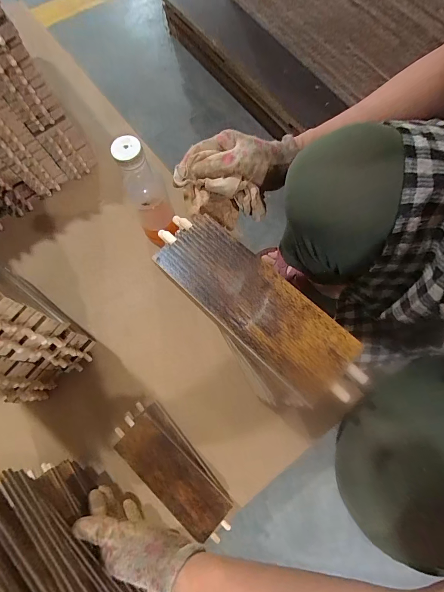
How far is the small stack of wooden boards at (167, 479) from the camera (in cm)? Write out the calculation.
Opposite edges: (126, 413), (221, 522)
Actual size ≈ 20.8 cm
Size in pixels = √((221 − 126)² + (522 − 413)²) = 145 px
Focal length ≈ 320 px
Depth = focal length × actual size / size in pixels = 320 × 20.8 / 145 = 45.9 cm
